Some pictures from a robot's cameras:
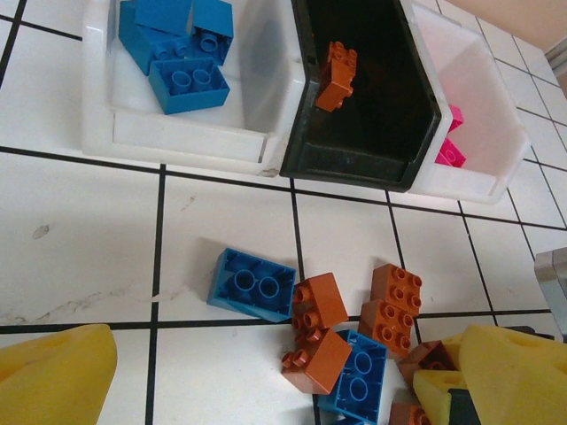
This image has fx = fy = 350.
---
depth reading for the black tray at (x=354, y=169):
265 millimetres
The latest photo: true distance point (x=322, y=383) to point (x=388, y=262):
131 millimetres
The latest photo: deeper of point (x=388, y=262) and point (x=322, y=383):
point (x=388, y=262)
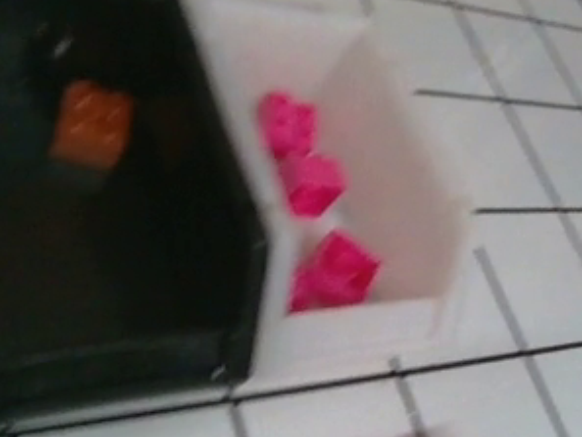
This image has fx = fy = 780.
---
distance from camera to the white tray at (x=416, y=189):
400 millimetres
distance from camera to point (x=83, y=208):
366 millimetres
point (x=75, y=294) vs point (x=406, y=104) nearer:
point (x=75, y=294)
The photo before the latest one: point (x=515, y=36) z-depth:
648 millimetres
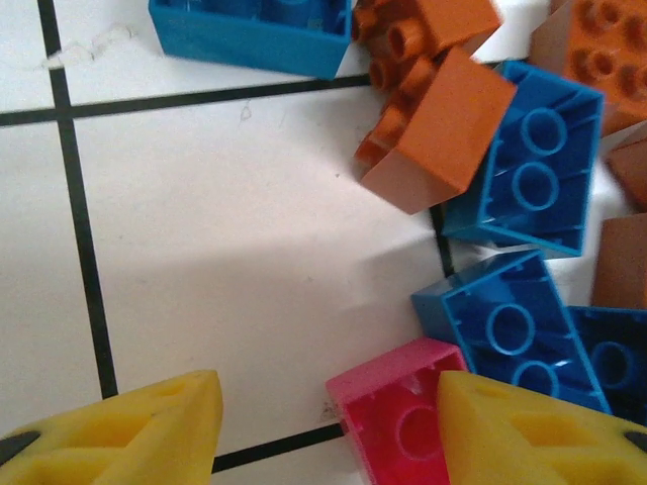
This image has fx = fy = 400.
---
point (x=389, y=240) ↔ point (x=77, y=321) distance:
88 millimetres
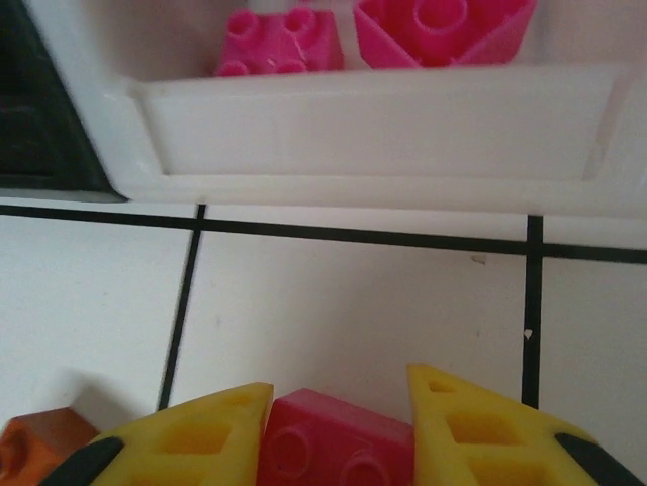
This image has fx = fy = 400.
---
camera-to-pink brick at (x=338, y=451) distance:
83 millimetres
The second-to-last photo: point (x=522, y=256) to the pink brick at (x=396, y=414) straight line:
51 millimetres
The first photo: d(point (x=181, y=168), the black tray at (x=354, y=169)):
127 millimetres
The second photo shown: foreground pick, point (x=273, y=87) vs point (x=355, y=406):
point (x=355, y=406)
